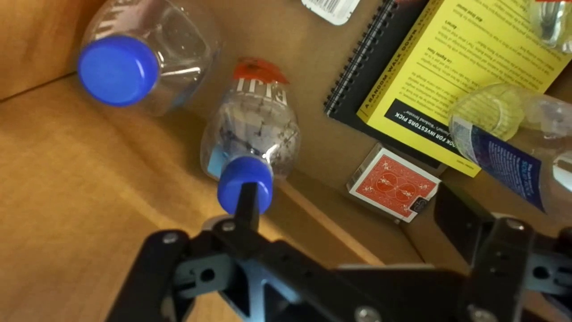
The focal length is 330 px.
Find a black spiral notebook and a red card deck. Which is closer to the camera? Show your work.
Black spiral notebook: pixel (357, 85), depth ≈ 32.9 cm
Red card deck: pixel (393, 184), depth ≈ 37.3 cm
Comparison: 32.9 < 37.3
Closer to the camera: black spiral notebook
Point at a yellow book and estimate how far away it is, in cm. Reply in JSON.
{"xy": [447, 76], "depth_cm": 29.9}
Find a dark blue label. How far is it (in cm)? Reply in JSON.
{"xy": [514, 156], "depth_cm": 22.6}
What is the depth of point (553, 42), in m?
0.28
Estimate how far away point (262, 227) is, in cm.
24.5
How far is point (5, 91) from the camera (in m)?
0.19
